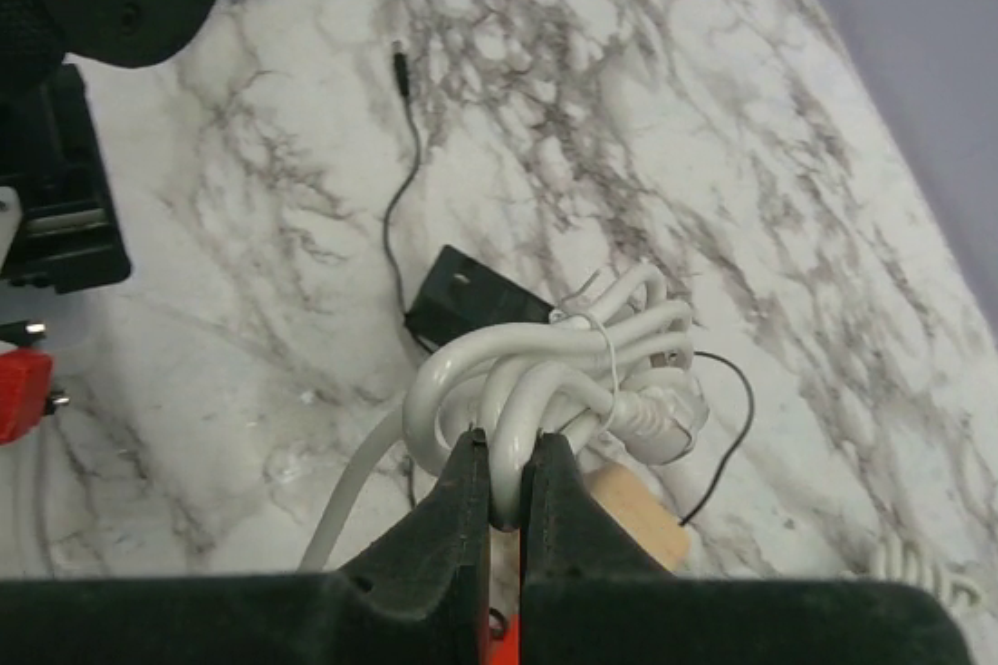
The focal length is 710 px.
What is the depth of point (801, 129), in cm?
56.6
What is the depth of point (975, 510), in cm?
50.5
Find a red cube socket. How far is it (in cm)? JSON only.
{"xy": [17, 375], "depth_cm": 16.2}
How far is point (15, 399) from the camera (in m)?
0.161
